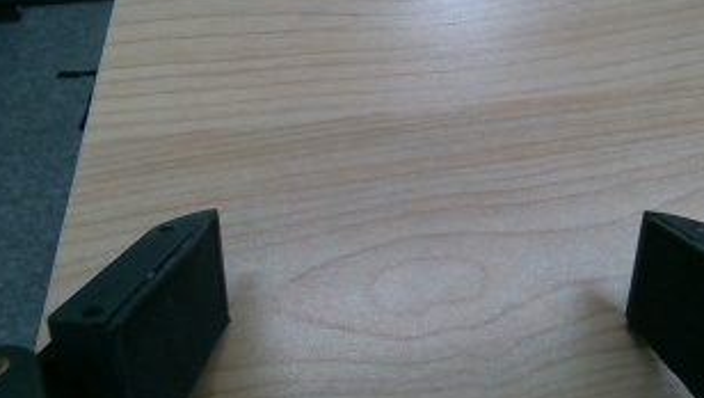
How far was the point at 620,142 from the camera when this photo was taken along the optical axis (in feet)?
0.40

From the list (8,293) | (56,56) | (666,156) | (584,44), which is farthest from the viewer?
(56,56)

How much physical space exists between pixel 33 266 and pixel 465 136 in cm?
99.5

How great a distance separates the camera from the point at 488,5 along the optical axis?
14.8 cm

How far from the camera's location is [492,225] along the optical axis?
111mm

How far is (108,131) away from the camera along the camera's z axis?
131mm

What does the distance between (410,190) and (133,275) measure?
6.5 cm

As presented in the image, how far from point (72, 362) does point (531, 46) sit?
131 mm

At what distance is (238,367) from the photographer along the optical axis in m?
0.10

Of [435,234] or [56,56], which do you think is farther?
[56,56]

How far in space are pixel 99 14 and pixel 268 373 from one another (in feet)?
4.53

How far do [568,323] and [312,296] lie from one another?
0.175 ft

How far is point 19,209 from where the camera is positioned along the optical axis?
97.5cm

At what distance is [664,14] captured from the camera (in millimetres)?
143

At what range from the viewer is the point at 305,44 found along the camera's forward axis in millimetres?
143

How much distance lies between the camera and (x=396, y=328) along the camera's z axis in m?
0.10

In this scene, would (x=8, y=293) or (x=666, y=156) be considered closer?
(x=666, y=156)

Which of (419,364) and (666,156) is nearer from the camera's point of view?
(419,364)

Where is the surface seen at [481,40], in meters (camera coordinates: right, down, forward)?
(0.037, -0.046, 0.141)

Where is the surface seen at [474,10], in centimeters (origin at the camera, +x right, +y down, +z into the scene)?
(3.7, -5.6, 14.7)

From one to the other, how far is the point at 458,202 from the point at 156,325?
70 mm

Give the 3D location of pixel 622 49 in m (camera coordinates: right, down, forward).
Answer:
(0.077, -0.043, 0.136)

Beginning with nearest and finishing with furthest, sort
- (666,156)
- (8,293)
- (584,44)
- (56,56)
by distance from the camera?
1. (666,156)
2. (584,44)
3. (8,293)
4. (56,56)
